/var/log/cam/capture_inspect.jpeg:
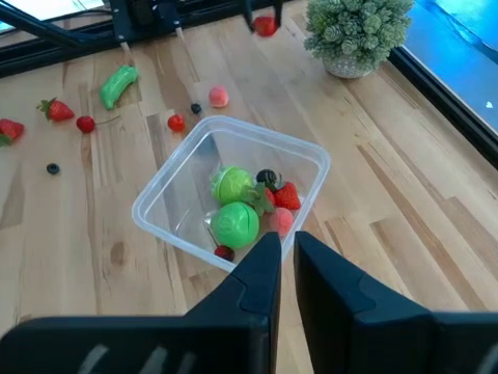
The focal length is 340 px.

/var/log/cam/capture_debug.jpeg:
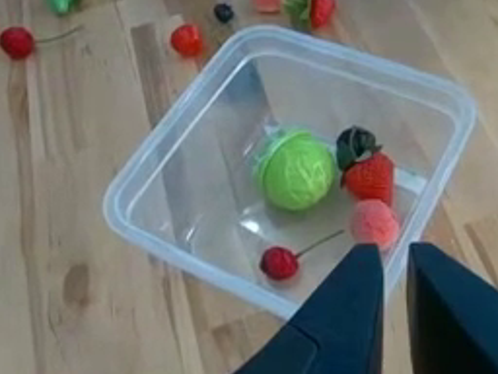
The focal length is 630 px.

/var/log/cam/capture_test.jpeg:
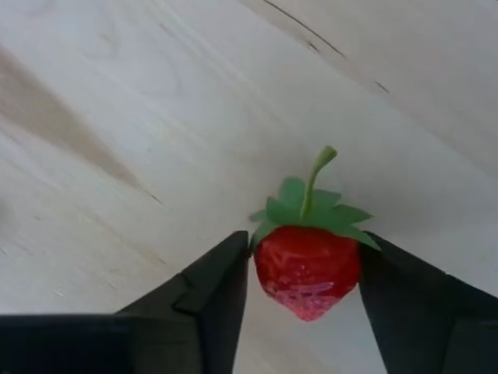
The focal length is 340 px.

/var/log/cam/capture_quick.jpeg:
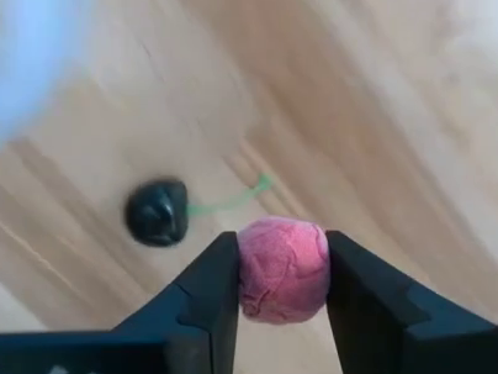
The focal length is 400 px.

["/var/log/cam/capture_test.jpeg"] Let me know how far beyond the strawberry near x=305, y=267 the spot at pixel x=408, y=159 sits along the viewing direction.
3.9 centimeters.

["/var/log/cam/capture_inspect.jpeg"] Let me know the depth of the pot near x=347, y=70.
51.7 centimeters.

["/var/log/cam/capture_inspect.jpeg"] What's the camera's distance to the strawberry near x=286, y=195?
39.5 centimeters.

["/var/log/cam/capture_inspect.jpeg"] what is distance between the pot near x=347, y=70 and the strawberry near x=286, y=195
25.1 centimeters.

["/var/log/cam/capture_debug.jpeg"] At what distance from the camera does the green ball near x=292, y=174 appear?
38.8 centimeters.

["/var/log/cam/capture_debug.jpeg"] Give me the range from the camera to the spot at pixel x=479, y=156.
41.2 centimeters.

